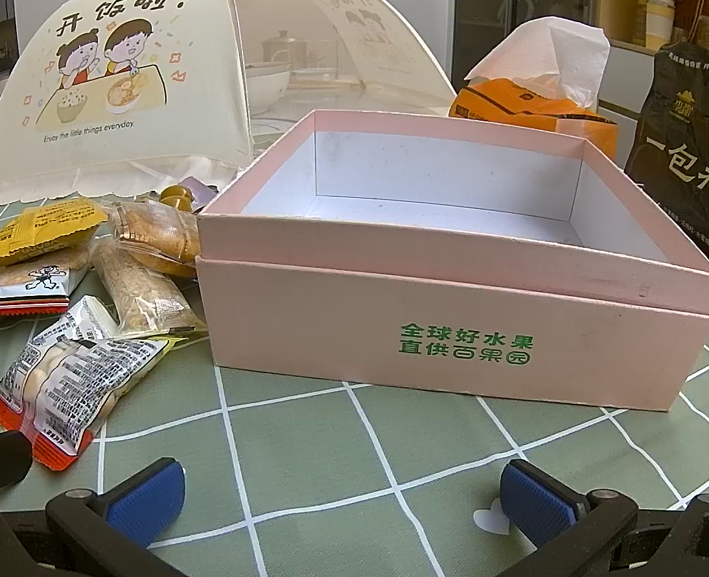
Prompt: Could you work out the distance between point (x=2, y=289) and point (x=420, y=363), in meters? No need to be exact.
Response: 0.20 m.

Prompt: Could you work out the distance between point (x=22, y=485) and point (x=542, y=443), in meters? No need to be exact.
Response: 0.19 m.

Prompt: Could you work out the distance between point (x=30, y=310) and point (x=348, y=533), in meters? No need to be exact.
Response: 0.18 m.

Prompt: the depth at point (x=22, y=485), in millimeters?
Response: 134 mm.

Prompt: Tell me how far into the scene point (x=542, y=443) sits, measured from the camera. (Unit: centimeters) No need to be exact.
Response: 16 cm.

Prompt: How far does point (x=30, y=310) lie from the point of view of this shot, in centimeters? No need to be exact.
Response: 20 cm.

